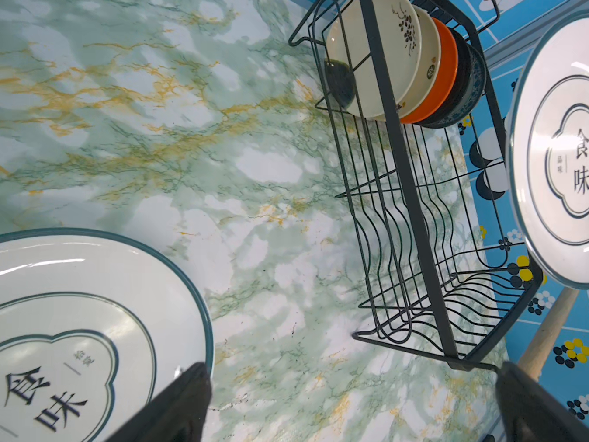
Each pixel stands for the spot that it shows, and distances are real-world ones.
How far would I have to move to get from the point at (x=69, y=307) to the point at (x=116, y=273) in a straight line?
3 centimeters
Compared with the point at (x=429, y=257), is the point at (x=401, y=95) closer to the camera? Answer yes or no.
No
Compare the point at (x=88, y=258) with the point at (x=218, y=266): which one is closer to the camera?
The point at (x=88, y=258)
